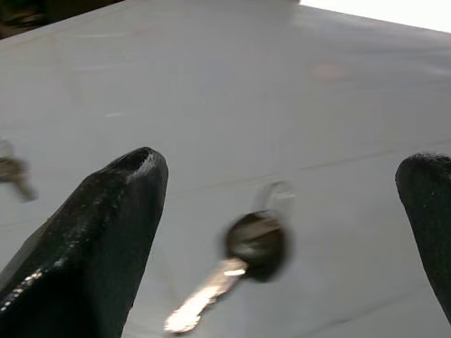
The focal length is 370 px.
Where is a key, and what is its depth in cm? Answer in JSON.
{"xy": [255, 241], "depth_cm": 20.4}
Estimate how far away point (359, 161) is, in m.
0.286
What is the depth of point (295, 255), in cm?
20.2
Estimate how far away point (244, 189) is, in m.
0.249
